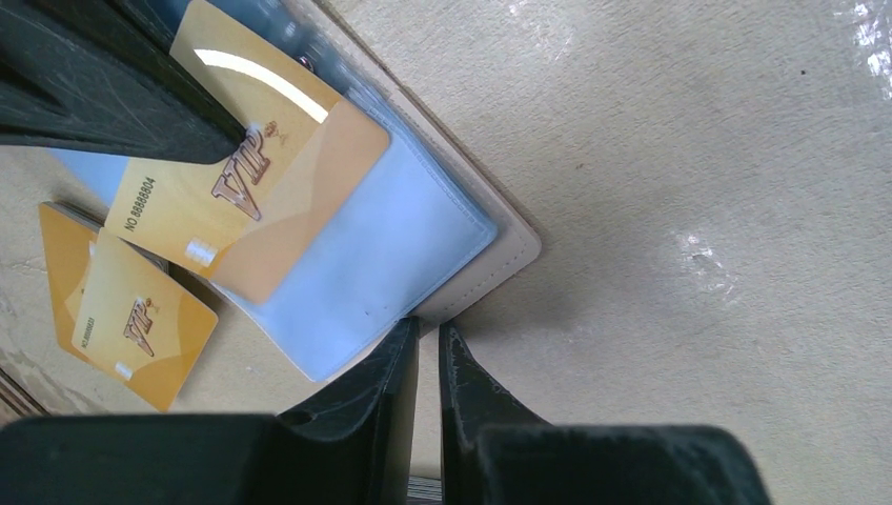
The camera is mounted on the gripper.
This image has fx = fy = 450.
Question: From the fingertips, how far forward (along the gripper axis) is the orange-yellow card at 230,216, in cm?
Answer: 2.1 cm

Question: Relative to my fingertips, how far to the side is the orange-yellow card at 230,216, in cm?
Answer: left by 6.0 cm

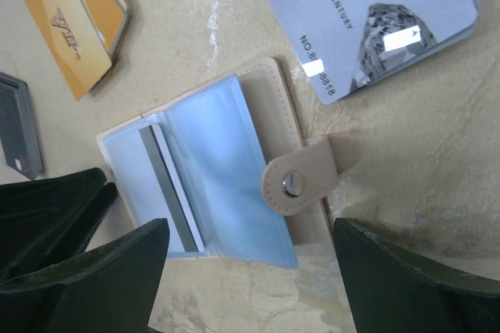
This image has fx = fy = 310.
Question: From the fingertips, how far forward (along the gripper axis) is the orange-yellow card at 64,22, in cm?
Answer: 12.2 cm

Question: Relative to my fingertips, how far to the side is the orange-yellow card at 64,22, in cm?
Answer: left by 12.0 cm

